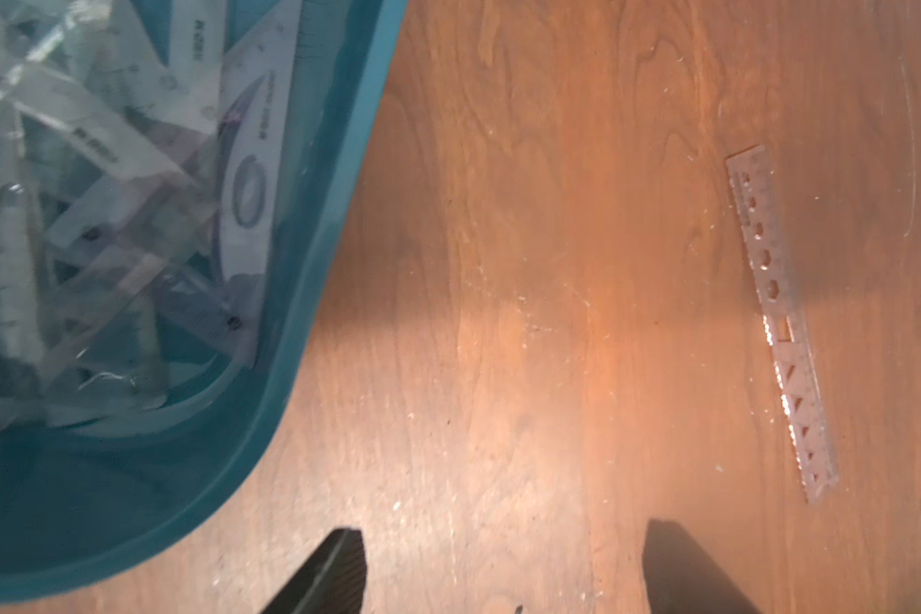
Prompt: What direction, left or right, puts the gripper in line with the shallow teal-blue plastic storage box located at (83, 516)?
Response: Left.

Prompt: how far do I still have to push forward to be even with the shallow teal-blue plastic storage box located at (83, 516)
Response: 1.4 centimetres.

